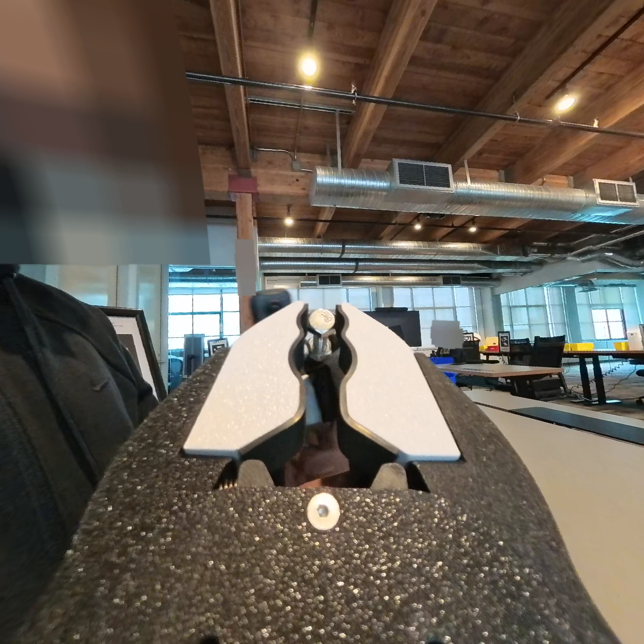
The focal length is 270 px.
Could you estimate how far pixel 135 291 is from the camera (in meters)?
3.04

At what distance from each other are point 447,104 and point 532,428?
3492 mm

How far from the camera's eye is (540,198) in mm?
3312

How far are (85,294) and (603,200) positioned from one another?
5788mm

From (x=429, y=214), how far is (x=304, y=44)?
99.81 inches

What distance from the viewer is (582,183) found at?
4.08m

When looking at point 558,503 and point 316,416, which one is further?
point 558,503

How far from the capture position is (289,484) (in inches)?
8.27

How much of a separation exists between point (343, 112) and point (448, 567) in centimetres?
351.3

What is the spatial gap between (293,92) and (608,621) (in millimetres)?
3451

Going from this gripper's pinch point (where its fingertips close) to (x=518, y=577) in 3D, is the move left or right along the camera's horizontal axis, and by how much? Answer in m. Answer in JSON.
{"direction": "right", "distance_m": 0.031}

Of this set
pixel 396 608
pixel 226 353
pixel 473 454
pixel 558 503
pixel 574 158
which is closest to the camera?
pixel 396 608

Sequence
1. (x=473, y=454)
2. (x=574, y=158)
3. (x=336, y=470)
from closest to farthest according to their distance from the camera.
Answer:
(x=473, y=454), (x=336, y=470), (x=574, y=158)

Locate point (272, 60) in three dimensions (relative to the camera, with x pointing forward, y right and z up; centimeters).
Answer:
(231.4, -42.7, 223.7)

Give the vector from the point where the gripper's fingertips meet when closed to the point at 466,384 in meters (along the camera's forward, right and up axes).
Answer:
(2.564, 1.451, -0.634)

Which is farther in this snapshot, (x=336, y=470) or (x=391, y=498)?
(x=336, y=470)

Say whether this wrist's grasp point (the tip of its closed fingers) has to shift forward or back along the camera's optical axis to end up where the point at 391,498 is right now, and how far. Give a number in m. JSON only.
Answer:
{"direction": "back", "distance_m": 0.093}

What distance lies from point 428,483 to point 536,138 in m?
4.80

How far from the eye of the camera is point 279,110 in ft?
9.17

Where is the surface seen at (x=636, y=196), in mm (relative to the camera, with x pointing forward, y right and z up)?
(3433, 3991, 1596)

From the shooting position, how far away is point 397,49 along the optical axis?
1.94m

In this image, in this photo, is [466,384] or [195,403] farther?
[466,384]

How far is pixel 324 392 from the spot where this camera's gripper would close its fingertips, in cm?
10.7

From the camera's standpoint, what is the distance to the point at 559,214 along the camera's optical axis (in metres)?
3.58

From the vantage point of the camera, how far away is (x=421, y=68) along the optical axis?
2.43m

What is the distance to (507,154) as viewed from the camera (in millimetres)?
3620

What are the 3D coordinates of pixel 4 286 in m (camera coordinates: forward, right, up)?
(0.209, -0.246, 0.027)
